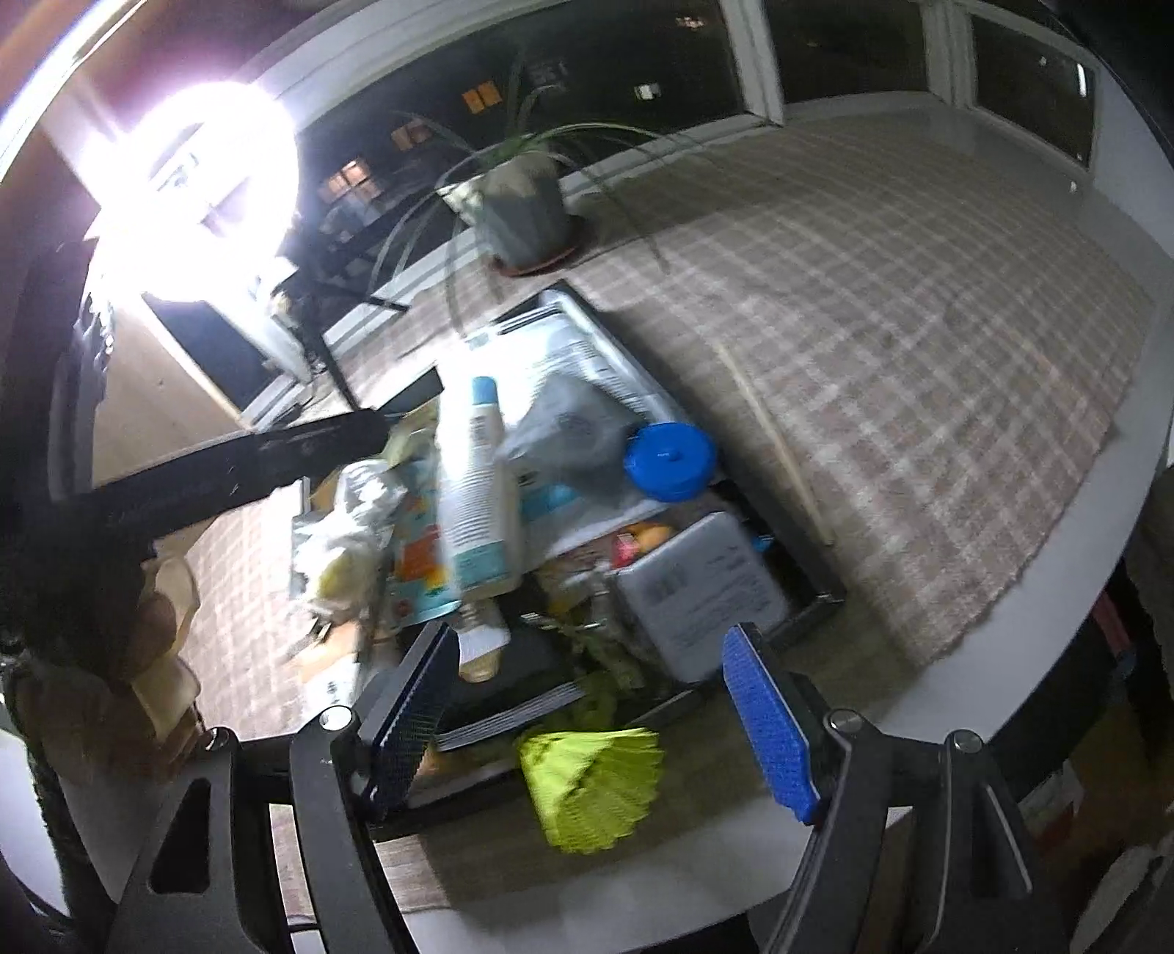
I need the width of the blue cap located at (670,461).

~5.1 centimeters

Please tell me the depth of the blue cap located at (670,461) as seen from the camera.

~24.6 centimeters

